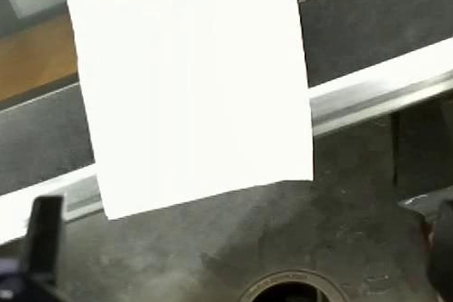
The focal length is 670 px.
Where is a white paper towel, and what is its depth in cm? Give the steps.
Location: (187, 31)
Opposite edges: (85, 104), (304, 64)
Apparent size = sqrt((304 - 85)**2 + (104 - 64)**2) = 223 px
Physical size ~ 14.2 cm
Depth = focal length * physical size / apparent size = 670 * 14.2 / 223 = 42.7 cm
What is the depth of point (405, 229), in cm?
61.6
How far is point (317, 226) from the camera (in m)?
0.615
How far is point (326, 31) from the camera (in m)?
0.425
